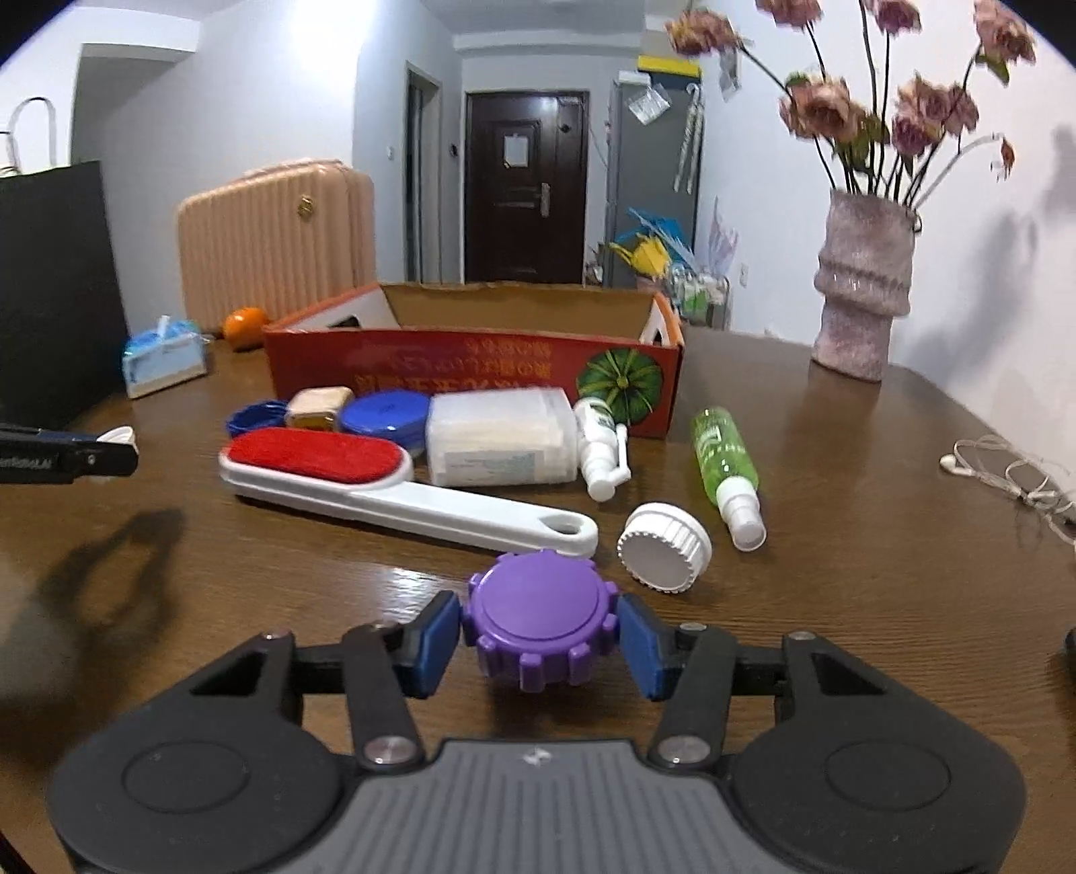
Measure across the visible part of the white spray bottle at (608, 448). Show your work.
True size: about 2.9 cm
Endpoints: (578, 451), (627, 447)
Size in the image = sqrt((627 - 578)^2 + (451 - 447)^2) = 49 px
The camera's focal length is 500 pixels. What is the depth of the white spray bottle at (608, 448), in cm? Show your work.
Distance from the camera = focal length * true size / size in the image = 500 * 2.9 / 49 = 29.6 cm
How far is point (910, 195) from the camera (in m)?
0.403
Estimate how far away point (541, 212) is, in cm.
431.4
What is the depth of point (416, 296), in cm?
55.6
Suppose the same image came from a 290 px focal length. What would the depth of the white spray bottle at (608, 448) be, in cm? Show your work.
Distance from the camera = focal length * true size / size in the image = 290 * 2.9 / 49 = 17.2 cm
